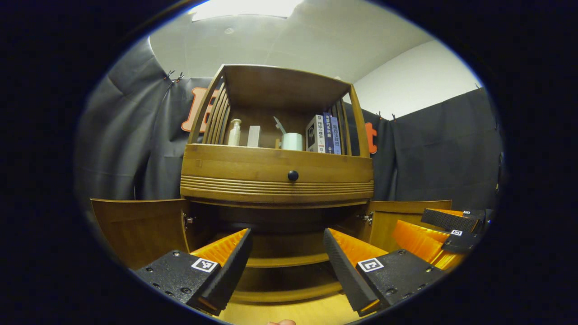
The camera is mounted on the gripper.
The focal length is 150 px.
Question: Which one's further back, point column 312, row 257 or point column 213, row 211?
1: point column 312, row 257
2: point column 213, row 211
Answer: 2

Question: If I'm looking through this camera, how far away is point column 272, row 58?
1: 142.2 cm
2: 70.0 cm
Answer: 1

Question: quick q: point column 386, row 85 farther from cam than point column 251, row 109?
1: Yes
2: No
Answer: 1

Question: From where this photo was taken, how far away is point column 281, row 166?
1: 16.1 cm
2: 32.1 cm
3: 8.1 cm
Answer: 2

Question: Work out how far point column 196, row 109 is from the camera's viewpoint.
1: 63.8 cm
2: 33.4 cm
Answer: 1

